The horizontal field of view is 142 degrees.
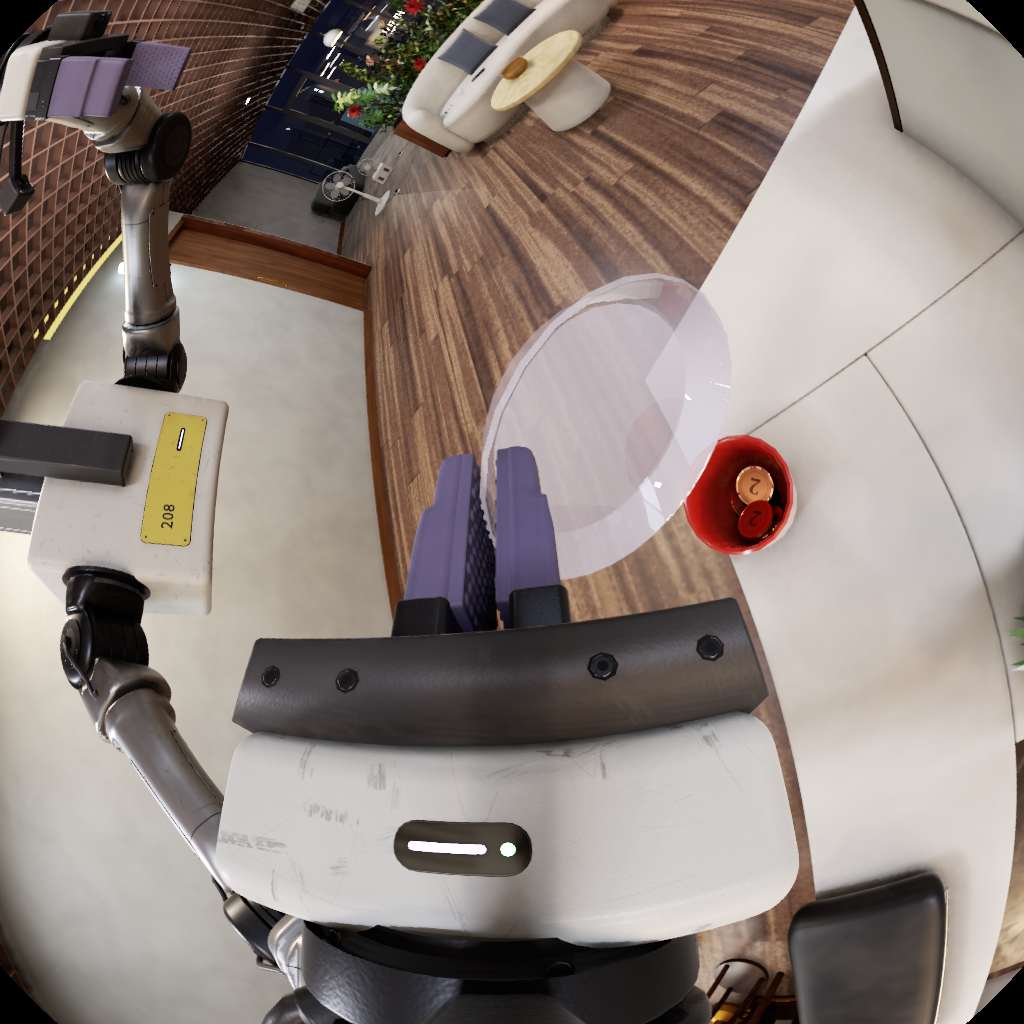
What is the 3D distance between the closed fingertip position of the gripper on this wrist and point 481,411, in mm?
1944

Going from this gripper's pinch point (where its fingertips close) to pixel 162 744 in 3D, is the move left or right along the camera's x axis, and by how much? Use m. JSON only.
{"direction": "left", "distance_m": 0.320}

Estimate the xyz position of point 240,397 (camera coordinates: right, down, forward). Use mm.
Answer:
(-1844, -777, 2309)

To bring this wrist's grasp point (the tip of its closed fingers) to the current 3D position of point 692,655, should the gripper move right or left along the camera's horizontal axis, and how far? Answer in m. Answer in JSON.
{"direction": "right", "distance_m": 0.033}

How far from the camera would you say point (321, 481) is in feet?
8.135

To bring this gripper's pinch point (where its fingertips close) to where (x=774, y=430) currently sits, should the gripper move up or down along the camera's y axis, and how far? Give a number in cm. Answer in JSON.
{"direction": "up", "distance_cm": 4.6}

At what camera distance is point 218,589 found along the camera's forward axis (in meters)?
1.750

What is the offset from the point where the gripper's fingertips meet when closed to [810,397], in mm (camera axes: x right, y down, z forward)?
(186, -65, 67)

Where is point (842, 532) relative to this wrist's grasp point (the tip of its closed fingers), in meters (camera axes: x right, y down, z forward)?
(0.192, 0.016, 0.050)

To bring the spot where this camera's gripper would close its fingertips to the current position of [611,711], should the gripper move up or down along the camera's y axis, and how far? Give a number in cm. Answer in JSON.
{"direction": "down", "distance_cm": 3.4}

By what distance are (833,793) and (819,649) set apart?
0.316 ft

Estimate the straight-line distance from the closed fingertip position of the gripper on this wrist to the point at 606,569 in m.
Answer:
1.304

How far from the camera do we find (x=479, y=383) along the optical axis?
2.044m

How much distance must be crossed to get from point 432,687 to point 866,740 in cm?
25.3

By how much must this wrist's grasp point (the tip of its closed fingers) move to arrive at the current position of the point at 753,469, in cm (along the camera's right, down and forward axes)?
(14.8, -2.1, 8.3)

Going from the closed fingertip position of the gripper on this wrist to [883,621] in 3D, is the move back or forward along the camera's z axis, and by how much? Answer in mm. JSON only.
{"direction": "forward", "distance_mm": 24}

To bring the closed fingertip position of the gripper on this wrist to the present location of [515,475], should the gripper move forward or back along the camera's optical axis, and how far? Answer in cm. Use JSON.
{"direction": "back", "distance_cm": 2.5}

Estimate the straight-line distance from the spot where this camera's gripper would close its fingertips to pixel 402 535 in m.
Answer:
2.484

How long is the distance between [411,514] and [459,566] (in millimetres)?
2434

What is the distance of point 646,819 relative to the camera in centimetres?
4.1
